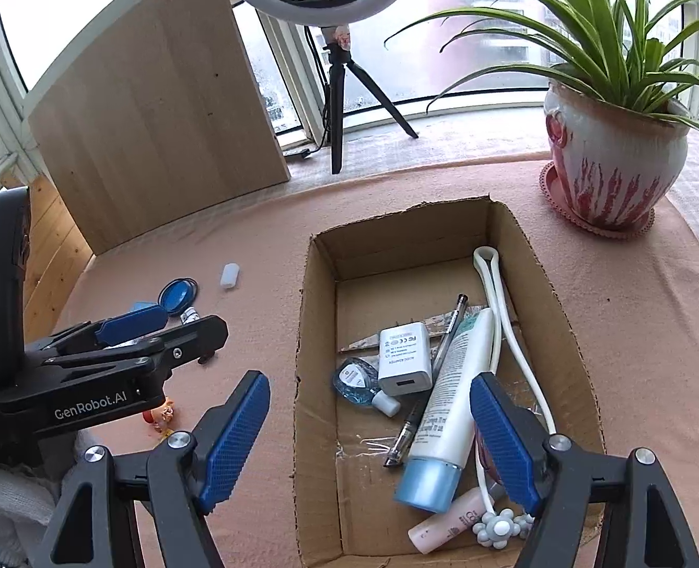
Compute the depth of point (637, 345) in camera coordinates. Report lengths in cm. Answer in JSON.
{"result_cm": 18.5}
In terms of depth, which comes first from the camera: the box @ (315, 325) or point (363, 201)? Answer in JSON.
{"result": "box @ (315, 325)"}
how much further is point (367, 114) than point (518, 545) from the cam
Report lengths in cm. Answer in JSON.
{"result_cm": 42.0}
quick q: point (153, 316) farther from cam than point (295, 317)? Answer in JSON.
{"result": false}
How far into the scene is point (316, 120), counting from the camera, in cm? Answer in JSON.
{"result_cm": 50.6}
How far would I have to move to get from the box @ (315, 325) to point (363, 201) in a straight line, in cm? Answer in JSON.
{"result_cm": 20.7}
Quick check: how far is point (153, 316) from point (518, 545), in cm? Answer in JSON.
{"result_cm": 29.2}
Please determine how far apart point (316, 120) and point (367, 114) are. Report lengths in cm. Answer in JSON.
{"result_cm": 10.1}
